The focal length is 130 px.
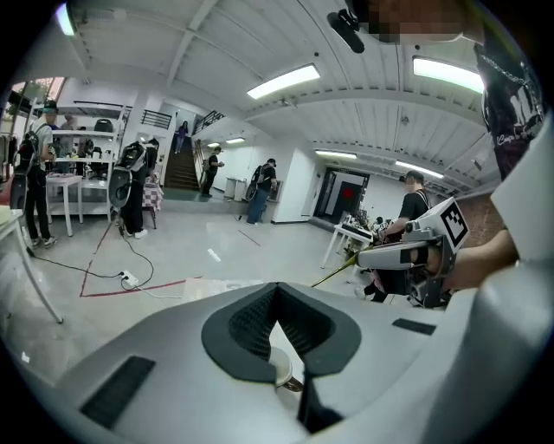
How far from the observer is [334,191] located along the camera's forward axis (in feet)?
18.291

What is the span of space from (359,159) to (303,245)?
3383 millimetres

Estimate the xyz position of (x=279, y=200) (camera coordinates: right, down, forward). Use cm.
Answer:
(10.1, -58.5, 379.7)

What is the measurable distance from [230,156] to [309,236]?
4.550m

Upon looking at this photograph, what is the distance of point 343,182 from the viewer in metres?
5.328

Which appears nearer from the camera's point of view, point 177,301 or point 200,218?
point 177,301

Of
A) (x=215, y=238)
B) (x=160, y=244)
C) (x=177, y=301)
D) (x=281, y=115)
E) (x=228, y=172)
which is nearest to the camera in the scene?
(x=177, y=301)

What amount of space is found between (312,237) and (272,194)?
176.2 cm

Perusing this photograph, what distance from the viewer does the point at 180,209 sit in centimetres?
275.0

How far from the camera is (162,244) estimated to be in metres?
1.483

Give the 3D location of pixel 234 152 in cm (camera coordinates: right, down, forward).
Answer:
(-174.4, -287.7, 498.2)

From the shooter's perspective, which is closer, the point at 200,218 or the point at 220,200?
the point at 200,218

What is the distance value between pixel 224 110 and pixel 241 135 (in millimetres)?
2012

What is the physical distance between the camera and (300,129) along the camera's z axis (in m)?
3.211

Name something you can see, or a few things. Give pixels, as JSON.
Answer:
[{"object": "spoon", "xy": [334, 274]}, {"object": "cup", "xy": [281, 368]}]

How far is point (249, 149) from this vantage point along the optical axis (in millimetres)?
4443

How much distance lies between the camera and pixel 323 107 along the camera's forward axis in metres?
2.002

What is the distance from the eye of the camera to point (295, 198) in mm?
4315
